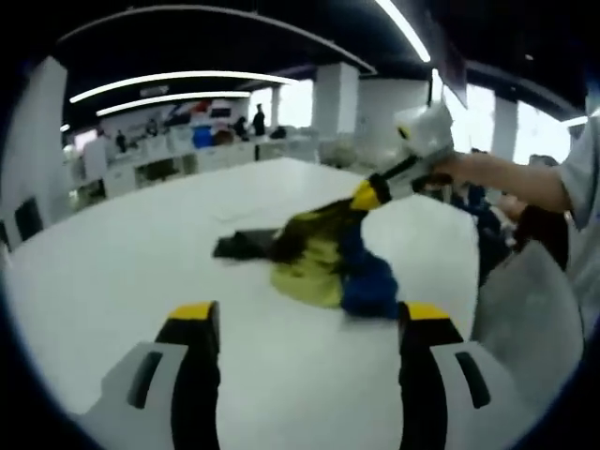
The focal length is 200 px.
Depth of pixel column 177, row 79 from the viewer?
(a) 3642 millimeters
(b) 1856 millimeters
(a) 3642 millimeters
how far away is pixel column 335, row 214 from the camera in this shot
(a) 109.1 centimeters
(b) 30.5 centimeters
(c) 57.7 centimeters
(b) 30.5 centimeters
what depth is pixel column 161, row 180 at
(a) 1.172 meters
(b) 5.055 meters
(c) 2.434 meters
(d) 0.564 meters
(c) 2.434 meters
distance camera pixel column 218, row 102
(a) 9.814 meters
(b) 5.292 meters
(b) 5.292 meters
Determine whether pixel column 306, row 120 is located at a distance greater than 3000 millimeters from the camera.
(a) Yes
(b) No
(a) Yes
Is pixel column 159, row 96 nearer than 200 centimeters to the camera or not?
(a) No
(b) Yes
(a) No
